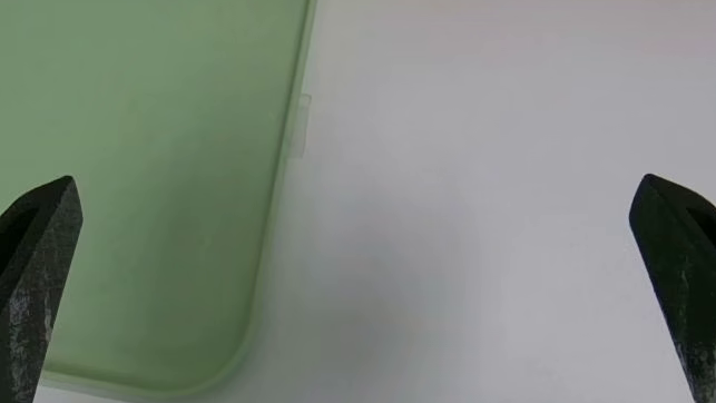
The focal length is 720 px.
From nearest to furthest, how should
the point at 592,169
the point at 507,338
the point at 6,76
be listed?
the point at 507,338 < the point at 592,169 < the point at 6,76

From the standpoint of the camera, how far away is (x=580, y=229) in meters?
0.30

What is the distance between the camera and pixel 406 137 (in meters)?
0.31

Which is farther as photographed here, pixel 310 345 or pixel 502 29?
pixel 502 29

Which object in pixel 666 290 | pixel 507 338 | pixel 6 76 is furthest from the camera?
pixel 6 76

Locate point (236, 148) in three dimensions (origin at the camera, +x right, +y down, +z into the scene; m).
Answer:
(-0.053, -0.023, 0.310)

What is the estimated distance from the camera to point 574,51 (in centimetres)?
32.3

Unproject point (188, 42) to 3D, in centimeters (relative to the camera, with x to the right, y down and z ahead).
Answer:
(-7.8, -7.3, 32.9)

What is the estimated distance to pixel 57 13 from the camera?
0.34 m

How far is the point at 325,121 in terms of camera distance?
0.32 metres

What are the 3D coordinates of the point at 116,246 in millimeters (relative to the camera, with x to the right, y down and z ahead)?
(-102, 19, 297)

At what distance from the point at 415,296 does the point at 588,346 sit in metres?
0.07

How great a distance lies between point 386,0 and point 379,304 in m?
0.14

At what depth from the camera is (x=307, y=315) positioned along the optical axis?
0.941 ft

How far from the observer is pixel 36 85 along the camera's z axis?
32.5cm

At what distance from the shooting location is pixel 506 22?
328 mm

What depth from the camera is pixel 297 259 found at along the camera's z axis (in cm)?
29.5

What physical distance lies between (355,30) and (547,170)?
0.343ft

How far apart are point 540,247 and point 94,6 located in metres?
0.23

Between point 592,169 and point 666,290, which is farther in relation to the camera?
point 592,169

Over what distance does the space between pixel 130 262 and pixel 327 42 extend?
130 mm

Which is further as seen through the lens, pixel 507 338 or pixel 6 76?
pixel 6 76
